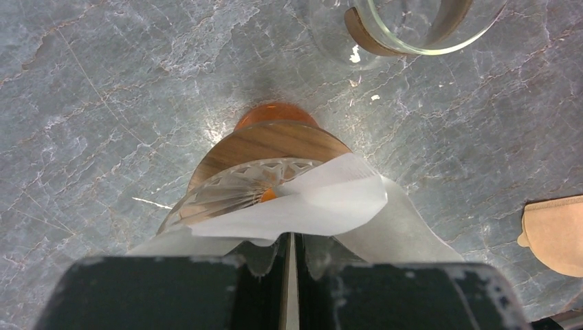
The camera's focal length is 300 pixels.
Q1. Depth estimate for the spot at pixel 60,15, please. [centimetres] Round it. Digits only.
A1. 24

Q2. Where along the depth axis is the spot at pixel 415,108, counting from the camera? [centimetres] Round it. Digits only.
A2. 29

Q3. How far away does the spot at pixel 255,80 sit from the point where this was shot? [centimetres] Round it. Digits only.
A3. 27

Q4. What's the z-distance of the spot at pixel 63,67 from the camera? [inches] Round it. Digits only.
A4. 10

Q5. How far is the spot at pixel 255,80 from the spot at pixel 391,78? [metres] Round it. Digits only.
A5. 0.13

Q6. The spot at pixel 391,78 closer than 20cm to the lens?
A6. nope

